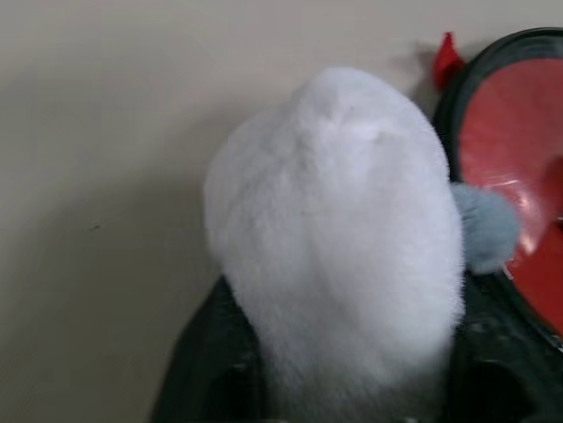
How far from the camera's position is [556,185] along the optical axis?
0.16m

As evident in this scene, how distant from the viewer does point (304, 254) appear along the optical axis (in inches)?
2.45

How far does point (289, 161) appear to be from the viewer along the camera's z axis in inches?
2.63

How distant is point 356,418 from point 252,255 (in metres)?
0.03

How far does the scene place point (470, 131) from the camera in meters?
0.15

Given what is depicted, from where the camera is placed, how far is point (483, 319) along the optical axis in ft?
0.21

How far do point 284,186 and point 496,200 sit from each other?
5.0 centimetres

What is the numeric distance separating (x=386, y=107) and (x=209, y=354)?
2.08 inches

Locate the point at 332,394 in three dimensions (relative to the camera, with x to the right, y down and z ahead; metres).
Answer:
(0.008, 0.030, 0.064)

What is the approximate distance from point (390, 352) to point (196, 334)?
3.2 cm

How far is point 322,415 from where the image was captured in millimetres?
65

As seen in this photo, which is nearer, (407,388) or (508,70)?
(407,388)

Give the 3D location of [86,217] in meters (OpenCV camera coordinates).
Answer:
(-0.059, 0.002, 0.120)

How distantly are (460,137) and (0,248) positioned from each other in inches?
6.25

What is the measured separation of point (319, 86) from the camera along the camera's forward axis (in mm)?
73

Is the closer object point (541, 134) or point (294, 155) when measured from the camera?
point (294, 155)

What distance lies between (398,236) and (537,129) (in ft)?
0.47

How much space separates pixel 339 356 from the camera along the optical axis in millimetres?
62

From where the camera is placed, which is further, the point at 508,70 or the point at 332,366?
the point at 508,70

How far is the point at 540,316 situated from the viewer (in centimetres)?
12.4

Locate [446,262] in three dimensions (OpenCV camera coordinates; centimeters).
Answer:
(2.7, 0.8, 6.4)
